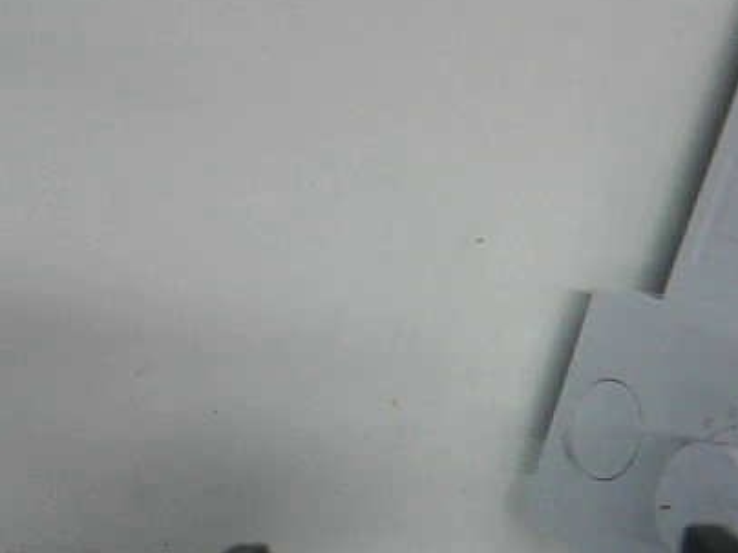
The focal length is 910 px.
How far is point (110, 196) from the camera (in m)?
0.258
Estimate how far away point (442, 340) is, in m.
0.329
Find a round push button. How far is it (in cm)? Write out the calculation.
Location: (605, 427)
Endpoints: (603, 382), (603, 480)
Apparent size = 480 - 382 = 98 px
Actual size ≈ 3.5 cm
Distance from the camera = focal length · actual size / apparent size = 910 · 3.5 / 98 = 32.5 cm
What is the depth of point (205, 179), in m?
0.269
